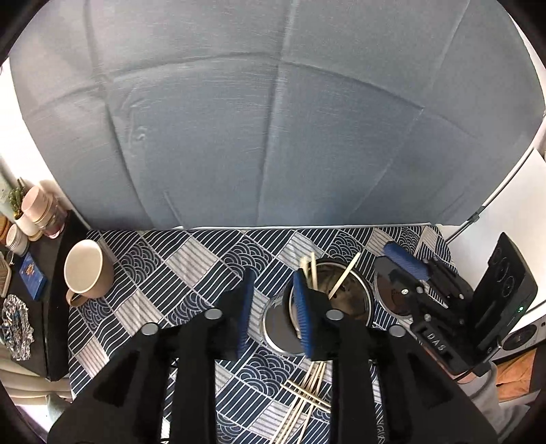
Range to the dark metal utensil cup seen at (345,294) in inches? 8.5 inches
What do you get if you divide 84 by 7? 12
Calculate the distance from the blue-grey backdrop seen at (273,120) to the dark metal utensil cup seen at (345,294). Give it in inches. 8.4 inches
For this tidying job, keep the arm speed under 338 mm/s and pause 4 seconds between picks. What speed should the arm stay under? 338 mm/s
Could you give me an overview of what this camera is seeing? A black robotic gripper reaches over a table covered with a black and white patterned cloth, where dark containers and several pale sticks sit. A large grey-blue sheet hangs behind the table. Mugs and other small items are gathered on the left side.
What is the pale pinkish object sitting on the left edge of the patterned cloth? A mug
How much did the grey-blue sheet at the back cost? The photo can't tell me that.
How far away from the viewer does the spot at pixel (343,247) sit in inches? 16.5 inches
